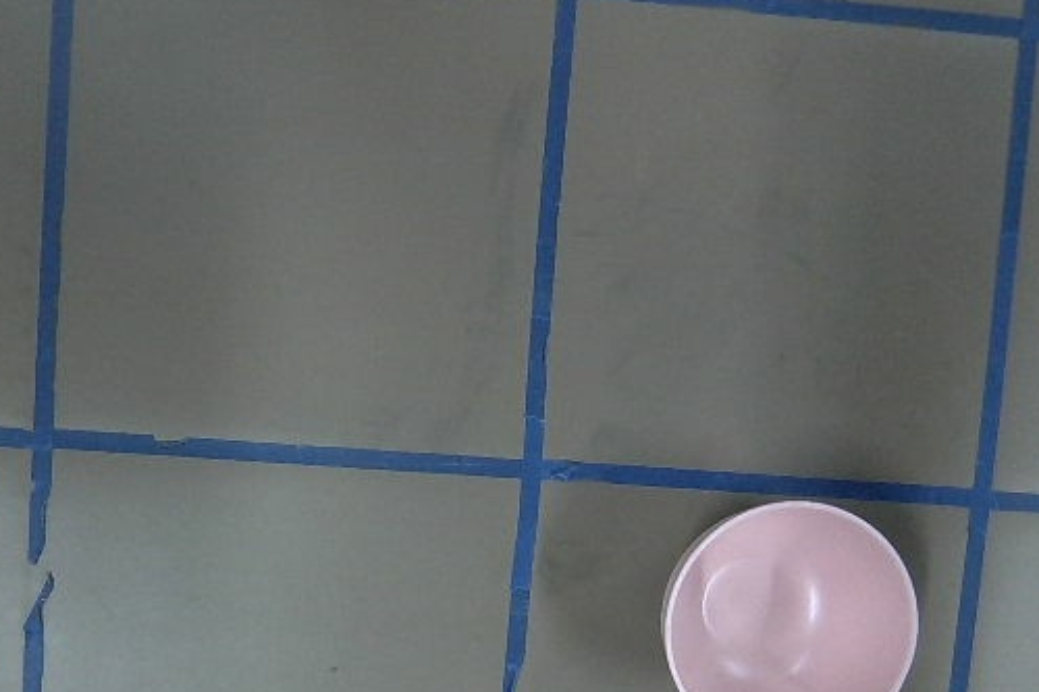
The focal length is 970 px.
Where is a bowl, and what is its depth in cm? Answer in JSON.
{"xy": [792, 609], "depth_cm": 49.6}
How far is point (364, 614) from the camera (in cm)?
48.8
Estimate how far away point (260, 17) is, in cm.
45.9
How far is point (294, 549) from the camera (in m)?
0.48
